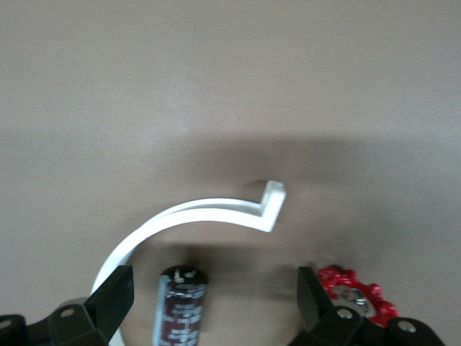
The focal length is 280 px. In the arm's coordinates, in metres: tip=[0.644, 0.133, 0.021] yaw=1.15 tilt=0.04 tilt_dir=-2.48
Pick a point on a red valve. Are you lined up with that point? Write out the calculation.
Red valve: pixel (343, 286)
Spot straight below the gripper: (219, 264)
Gap right in the image: about 0.076 m
Gap up in the image: about -0.005 m
Image right, in the arm's axes = (cos(yaw), sin(yaw)) = (cos(1.15), sin(1.15)) = (0.408, 0.913)
Image up, in the arm's axes = (-sin(yaw), cos(yaw)) = (-0.913, 0.408)
Move = gap right * image right + gap up * image up = 0.076 * (0.408, 0.913) + (-0.005) * (-0.913, 0.408) = (0.036, 0.067) m
New position = tip + move = (0.644, 0.133) + (0.036, 0.067) = (0.680, 0.200) m
Distance to move = sqrt(0.036^2 + 0.067^2) = 0.076 m
Lined up (within 0.02 m)? 0.076 >= 0.02, so no
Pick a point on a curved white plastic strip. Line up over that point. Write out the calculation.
Curved white plastic strip: pixel (260, 216)
Spot straight below the gripper: (219, 264)
Gap right in the image: about 0.027 m
Gap up in the image: about 0.038 m
Image right, in the arm's axes = (cos(yaw), sin(yaw)) = (cos(1.15), sin(1.15)) = (0.408, 0.913)
Image up, in the arm's axes = (-sin(yaw), cos(yaw)) = (-0.913, 0.408)
Move = gap right * image right + gap up * image up = 0.027 * (0.408, 0.913) + 0.038 * (-0.913, 0.408) = (-0.024, 0.040) m
New position = tip + move = (0.644, 0.133) + (-0.024, 0.040) = (0.620, 0.173) m
Distance to move = sqrt((-0.024)^2 + 0.040^2) = 0.047 m
Lined up before moving (within 0.02 m)? 0.047 >= 0.02, so no
